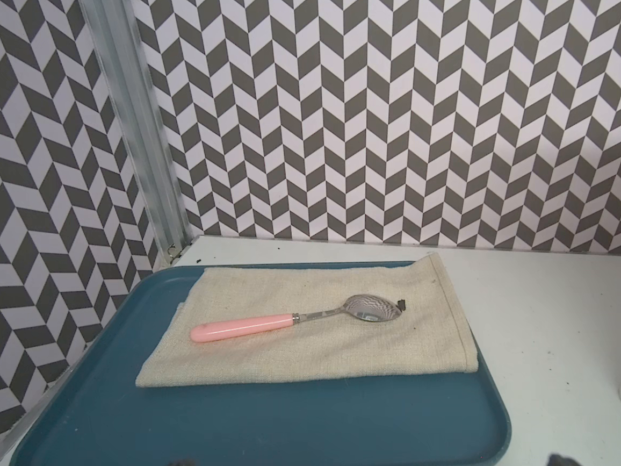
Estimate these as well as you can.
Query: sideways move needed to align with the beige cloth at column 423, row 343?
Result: Probably 57 millimeters right.
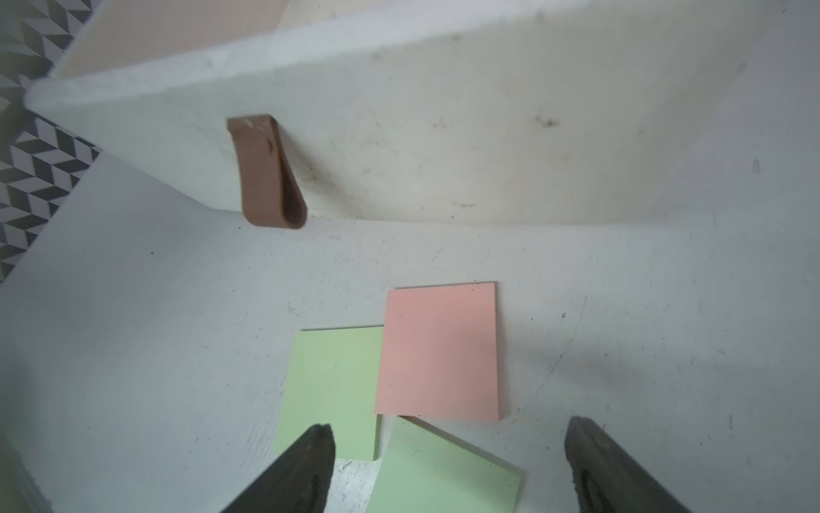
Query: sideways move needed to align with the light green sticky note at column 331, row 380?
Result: Probably 69 millimeters left.
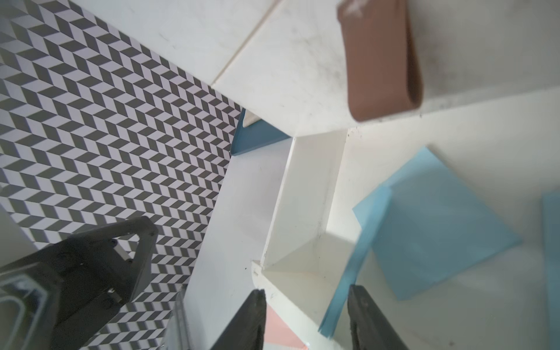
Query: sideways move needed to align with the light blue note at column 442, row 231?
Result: Probably 96 millimeters right.
